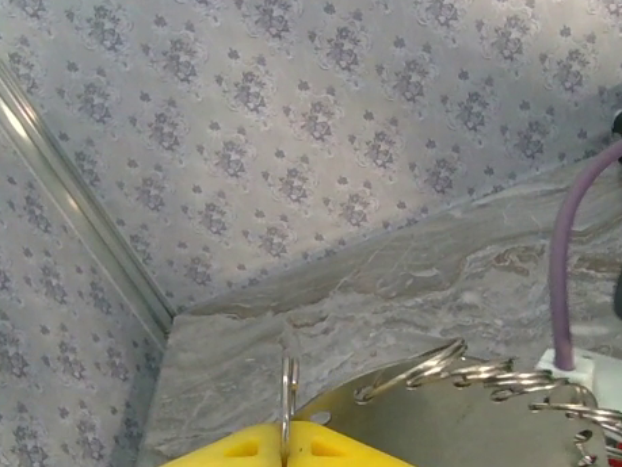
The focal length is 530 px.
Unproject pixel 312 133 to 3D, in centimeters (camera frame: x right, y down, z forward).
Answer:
(0.1, -12.1, 65.4)

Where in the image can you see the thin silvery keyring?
(289, 382)

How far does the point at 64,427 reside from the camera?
1.652ft

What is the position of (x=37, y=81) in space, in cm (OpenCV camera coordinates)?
(-32.1, -17.8, 60.5)

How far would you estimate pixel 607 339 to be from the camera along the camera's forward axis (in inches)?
17.17

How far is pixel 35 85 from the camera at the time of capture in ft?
1.994

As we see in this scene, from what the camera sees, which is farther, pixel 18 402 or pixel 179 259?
pixel 179 259

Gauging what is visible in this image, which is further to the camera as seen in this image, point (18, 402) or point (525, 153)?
point (525, 153)

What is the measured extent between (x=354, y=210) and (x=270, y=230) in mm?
114

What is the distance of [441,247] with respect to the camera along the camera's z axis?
62.4 cm

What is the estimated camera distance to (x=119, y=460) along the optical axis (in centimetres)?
56.7

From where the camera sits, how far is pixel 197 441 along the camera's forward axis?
51.7 cm

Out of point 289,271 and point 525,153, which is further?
point 289,271

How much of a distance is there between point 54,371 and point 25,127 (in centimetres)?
28.9

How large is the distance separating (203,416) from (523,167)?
0.489 m

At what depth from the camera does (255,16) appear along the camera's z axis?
23.21 inches

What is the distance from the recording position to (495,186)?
70.1 cm

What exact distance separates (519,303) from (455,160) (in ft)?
0.772
